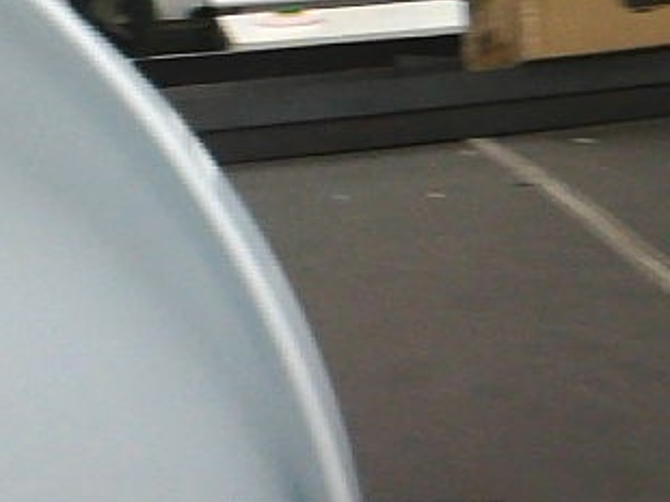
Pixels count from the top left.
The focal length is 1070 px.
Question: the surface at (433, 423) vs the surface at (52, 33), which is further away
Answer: The surface at (433, 423).

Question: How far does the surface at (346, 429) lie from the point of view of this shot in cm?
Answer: About 68.8 centimeters.

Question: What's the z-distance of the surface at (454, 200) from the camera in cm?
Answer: About 113.1 centimeters.

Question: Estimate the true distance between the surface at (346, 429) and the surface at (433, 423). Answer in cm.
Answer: About 5.7 centimeters.

